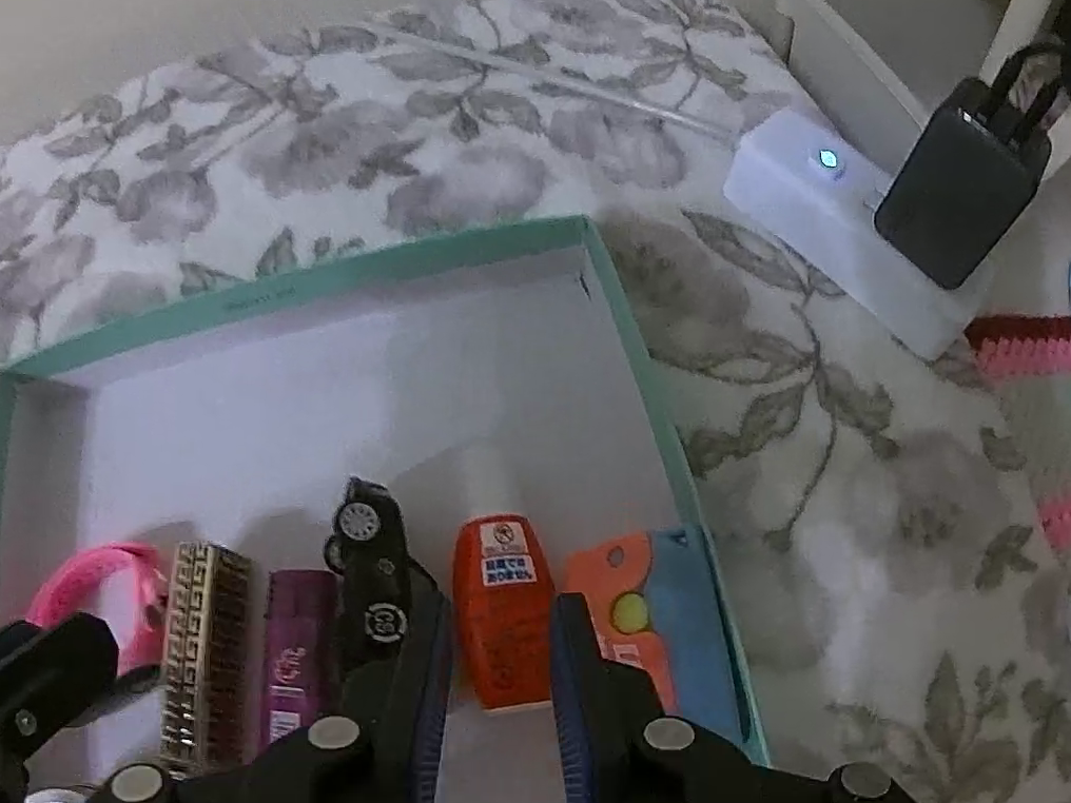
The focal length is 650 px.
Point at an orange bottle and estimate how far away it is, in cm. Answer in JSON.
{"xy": [503, 610], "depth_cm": 16.4}
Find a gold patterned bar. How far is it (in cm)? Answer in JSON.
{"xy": [200, 645], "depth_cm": 16.3}
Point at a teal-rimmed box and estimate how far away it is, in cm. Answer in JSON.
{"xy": [311, 297], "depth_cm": 21.5}
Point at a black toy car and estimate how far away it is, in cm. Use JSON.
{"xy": [374, 578], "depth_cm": 15.9}
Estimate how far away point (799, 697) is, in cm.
16.9
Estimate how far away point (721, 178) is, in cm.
25.3
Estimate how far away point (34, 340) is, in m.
0.240
